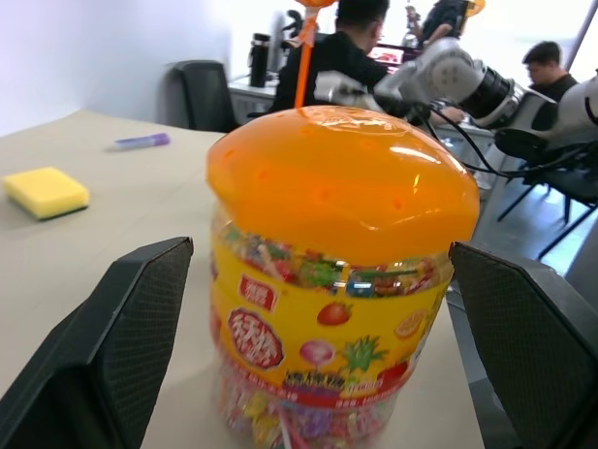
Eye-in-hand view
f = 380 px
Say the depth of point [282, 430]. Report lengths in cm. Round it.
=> ~23cm
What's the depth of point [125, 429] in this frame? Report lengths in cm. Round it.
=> ~6cm
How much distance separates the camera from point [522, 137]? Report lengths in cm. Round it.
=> ~44cm
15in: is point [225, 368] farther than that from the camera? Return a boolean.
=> false
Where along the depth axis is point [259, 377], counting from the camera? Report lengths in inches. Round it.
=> ~8in
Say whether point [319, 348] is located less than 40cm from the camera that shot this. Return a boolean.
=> true
